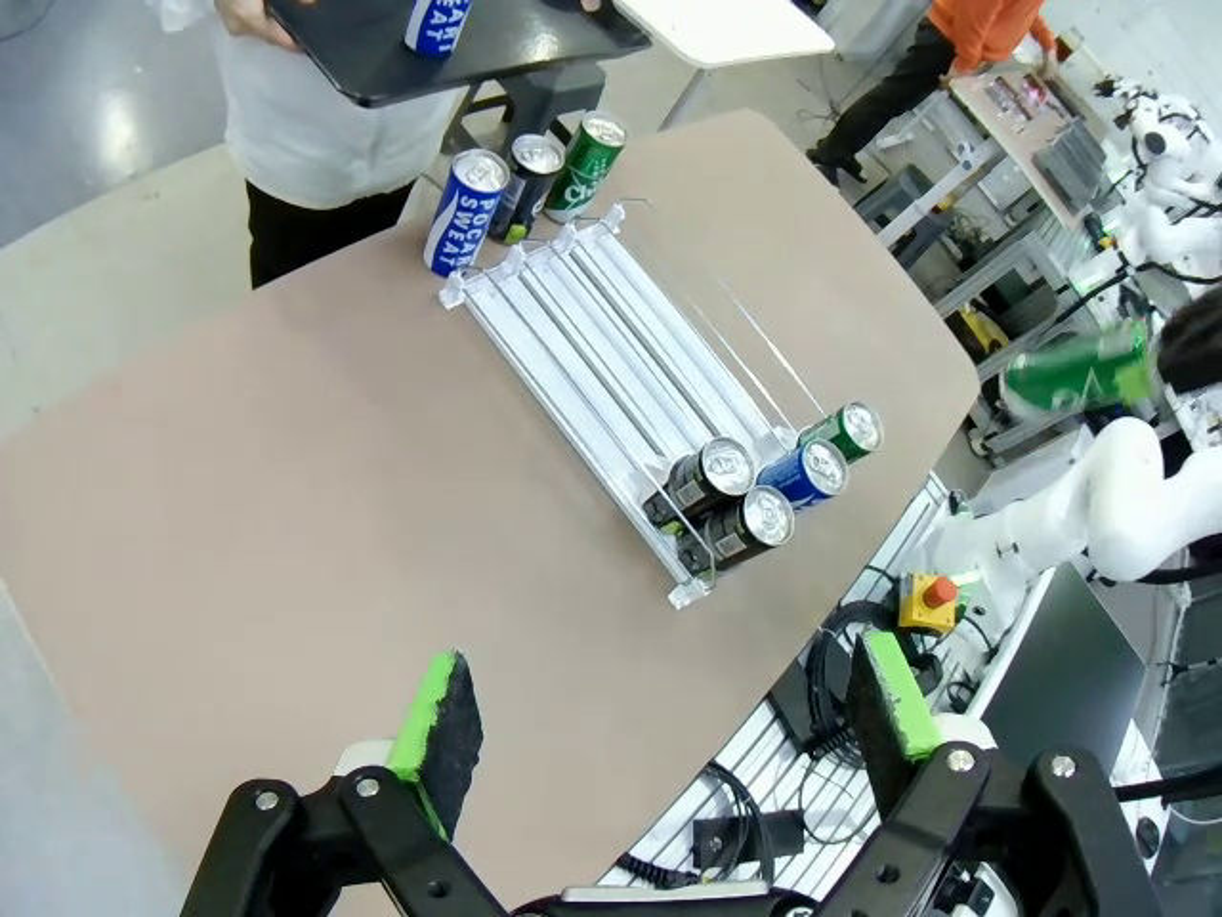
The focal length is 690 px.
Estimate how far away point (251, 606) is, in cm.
48.1
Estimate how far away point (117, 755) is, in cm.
39.3
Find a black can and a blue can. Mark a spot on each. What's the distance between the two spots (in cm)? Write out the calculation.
Black can: at (715, 476), depth ≈ 54.9 cm
Blue can: at (812, 472), depth ≈ 57.4 cm
Difference across the image ≈ 8.9 cm
Depth difference = 57.4 - 54.9 = 2.5 cm
Distance = √(difference across the image² + depth difference²) = √(8.9² + 2.5²) = 9.2 cm
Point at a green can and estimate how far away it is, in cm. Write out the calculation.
Position in the image: (854, 428)
Edge pixels: (829, 415), (855, 459)
Size in the image = √((855 - 829)² + (459 - 415)²) = 51 px
Real size ≈ 4.9 cm
Distance from the camera = focal length · real size / size in the image = 690 · 4.9 / 51 = 66.3 cm
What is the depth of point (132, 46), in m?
1.546
